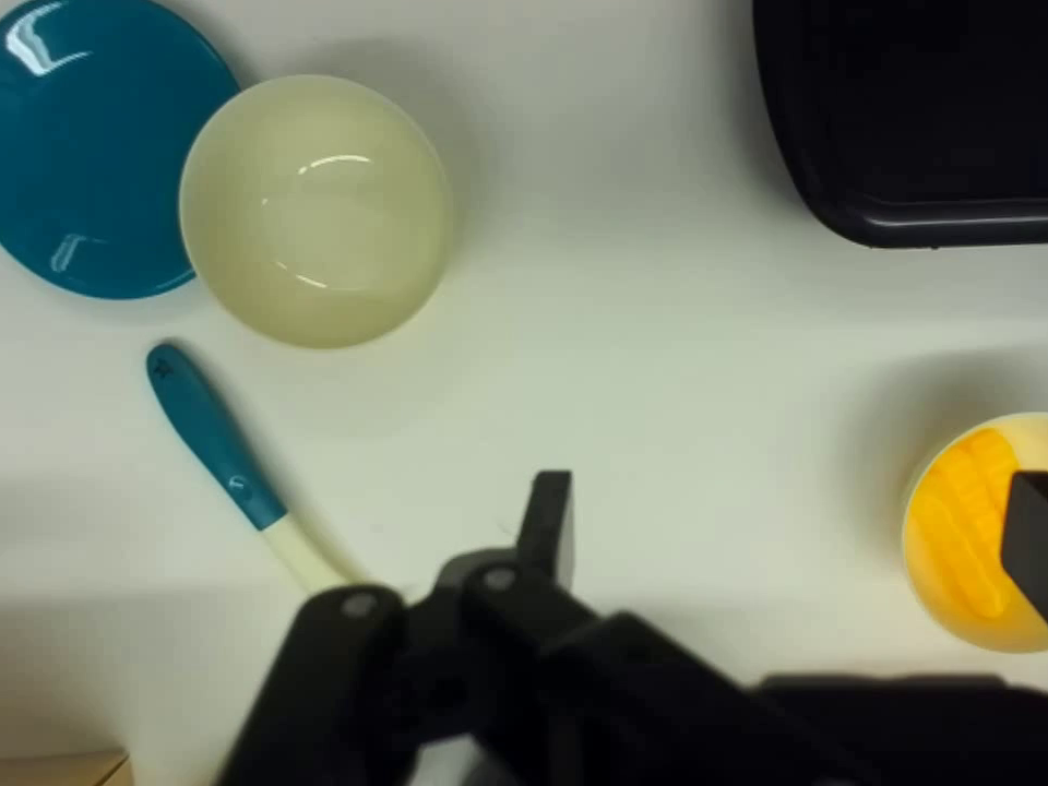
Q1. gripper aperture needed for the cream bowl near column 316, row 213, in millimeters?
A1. 83 millimeters

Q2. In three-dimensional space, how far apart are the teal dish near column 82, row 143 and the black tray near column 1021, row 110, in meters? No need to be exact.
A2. 0.32 meters

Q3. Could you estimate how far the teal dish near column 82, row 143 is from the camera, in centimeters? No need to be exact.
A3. 27 centimeters

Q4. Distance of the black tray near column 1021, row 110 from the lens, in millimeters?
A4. 275 millimeters

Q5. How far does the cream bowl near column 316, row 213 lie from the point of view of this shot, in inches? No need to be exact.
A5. 10 inches

